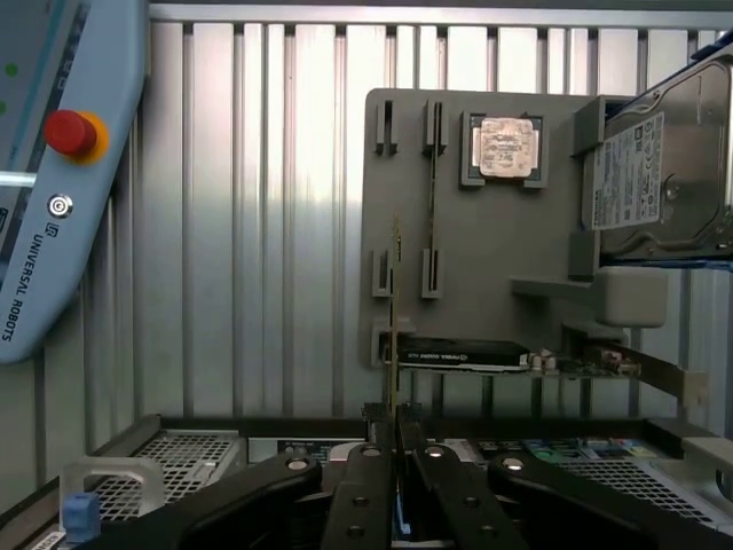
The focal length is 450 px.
> Should a gripper that must stay clear of the square silver processor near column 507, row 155 avoid moving right from the hard drive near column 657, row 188, as seen by the camera?
no
> Want the hard drive closer to the image centre? Push it from which side, left or right?
right
> Suppose the picture is rotated 270 degrees counterclockwise. Is the square silver processor then in the top or bottom half?
bottom
